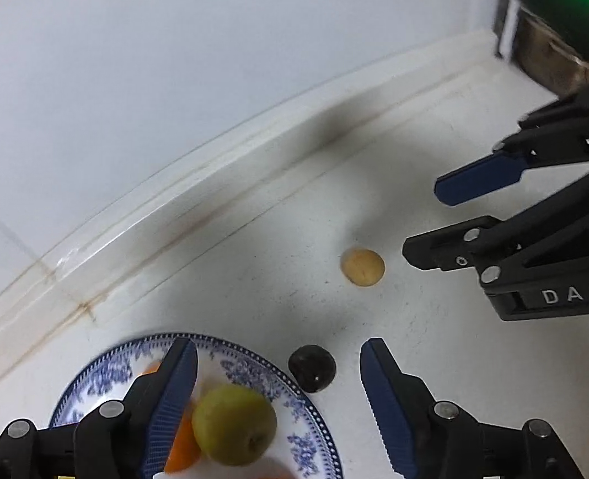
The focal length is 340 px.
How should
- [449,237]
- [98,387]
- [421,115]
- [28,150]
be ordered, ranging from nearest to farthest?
1. [449,237]
2. [28,150]
3. [98,387]
4. [421,115]

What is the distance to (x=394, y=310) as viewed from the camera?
237 mm

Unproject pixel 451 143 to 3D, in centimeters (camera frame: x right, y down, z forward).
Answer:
(17.4, -10.7, 33.8)

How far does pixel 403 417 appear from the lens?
0.237 ft

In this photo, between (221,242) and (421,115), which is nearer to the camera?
(221,242)

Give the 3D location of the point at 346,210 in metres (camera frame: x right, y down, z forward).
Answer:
(0.045, -0.025, 0.293)

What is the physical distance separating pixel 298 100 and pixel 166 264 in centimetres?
19.0

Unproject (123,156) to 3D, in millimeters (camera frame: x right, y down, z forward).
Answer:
(-122, -62, 218)

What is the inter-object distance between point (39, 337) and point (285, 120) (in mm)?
302

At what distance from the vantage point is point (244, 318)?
243mm

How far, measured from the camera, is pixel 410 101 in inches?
15.08

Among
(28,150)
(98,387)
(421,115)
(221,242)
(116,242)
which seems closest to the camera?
(28,150)

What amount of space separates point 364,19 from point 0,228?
359mm

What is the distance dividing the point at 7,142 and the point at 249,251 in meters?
0.202

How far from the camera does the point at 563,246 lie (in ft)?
0.241

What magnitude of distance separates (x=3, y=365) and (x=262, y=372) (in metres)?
0.252

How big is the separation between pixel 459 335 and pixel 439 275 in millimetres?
51

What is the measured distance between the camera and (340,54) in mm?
292

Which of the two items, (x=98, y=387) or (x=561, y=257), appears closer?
(x=561, y=257)

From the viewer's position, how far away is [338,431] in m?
0.192

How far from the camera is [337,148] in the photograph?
0.339m

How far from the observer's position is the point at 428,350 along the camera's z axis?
0.713ft
